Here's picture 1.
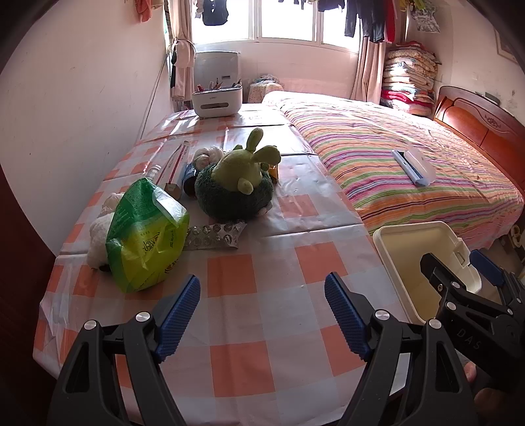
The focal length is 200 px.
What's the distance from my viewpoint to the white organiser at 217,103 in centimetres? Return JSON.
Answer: {"answer_cm": 67.5}
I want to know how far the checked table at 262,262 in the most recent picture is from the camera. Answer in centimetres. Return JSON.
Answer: {"answer_cm": 24.5}
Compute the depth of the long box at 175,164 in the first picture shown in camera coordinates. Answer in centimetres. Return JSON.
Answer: {"answer_cm": 33.3}
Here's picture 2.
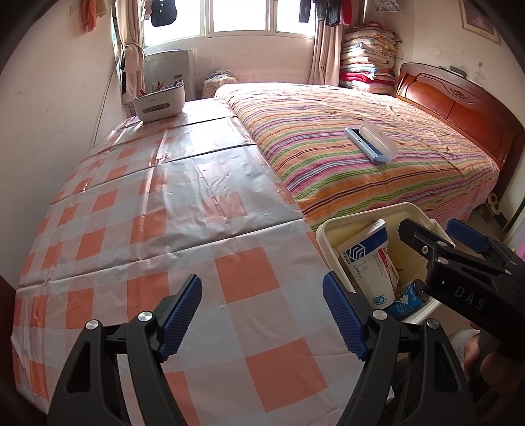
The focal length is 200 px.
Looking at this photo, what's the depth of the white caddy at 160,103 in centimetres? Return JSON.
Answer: {"answer_cm": 57.6}
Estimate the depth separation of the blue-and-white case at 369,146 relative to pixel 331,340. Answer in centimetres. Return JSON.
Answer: {"answer_cm": 22.6}
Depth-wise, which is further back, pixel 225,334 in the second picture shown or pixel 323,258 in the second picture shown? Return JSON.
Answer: {"answer": "pixel 323,258 in the second picture shown"}
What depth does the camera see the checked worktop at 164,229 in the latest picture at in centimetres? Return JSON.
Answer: {"answer_cm": 24.9}
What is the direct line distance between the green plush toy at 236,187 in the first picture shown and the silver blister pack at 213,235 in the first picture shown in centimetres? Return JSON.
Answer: {"answer_cm": 6.8}
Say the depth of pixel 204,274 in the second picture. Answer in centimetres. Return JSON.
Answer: {"answer_cm": 20.6}
